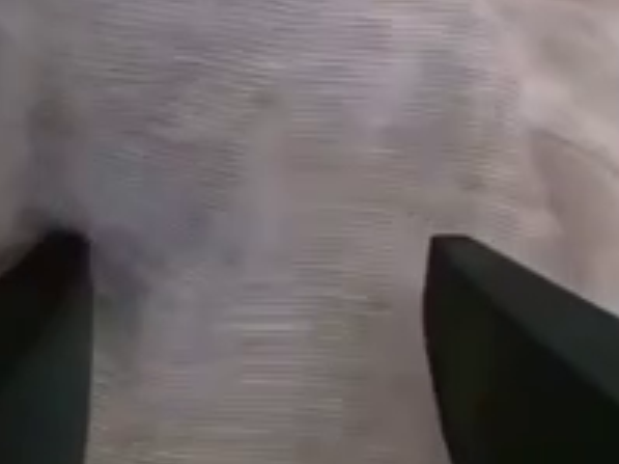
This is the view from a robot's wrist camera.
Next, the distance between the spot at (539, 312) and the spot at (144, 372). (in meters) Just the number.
0.046
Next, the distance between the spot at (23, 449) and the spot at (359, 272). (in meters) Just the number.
0.053
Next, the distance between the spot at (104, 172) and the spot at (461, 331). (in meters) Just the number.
0.039
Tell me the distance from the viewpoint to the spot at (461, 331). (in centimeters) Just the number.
9.7
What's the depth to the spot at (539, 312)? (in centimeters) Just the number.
8.8
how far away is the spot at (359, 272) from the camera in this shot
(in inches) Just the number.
4.7
